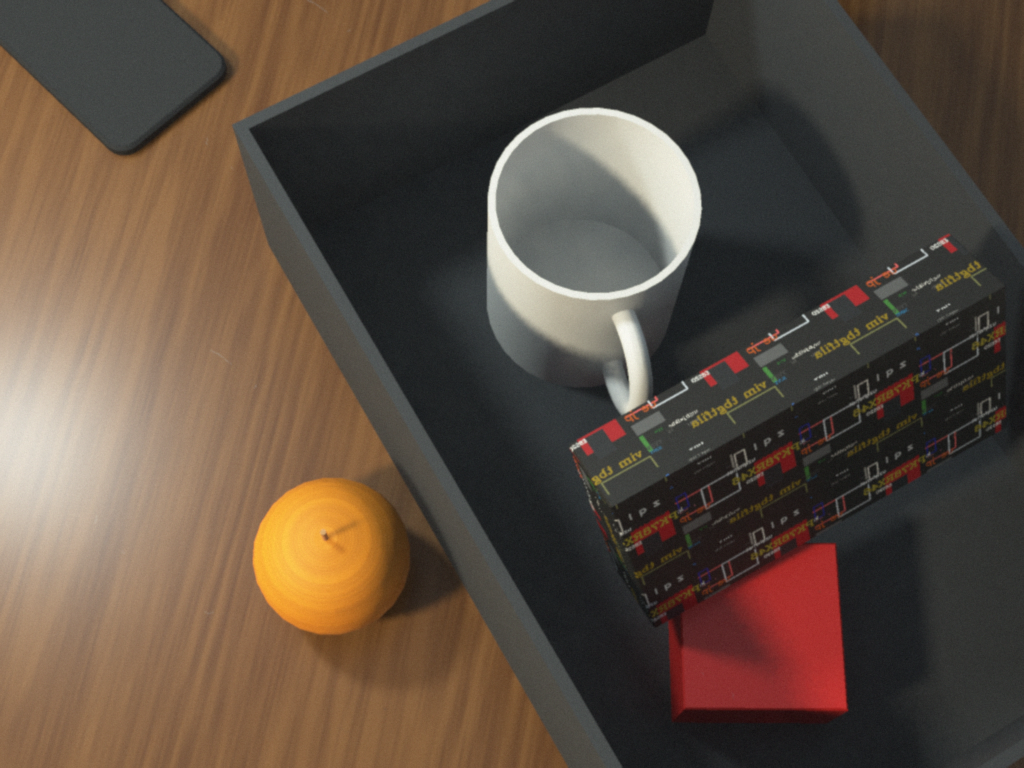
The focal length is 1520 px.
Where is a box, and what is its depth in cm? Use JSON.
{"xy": [764, 646], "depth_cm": 64.8}
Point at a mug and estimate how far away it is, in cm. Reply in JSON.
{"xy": [589, 236], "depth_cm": 75.5}
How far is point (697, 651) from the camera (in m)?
0.646
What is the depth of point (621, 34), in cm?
75.0
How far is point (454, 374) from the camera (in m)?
0.733
